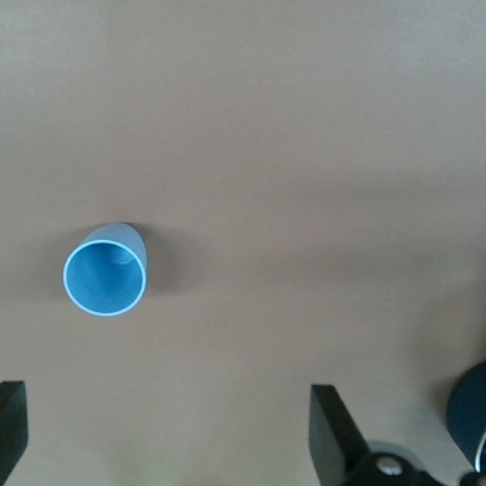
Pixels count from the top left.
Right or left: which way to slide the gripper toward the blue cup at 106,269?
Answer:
left
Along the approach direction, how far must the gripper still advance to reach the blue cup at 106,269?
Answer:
0.384 m
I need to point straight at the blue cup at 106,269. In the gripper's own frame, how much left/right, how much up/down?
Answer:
left by 0.097 m, down by 0.040 m
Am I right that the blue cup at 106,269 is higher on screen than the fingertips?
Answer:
yes
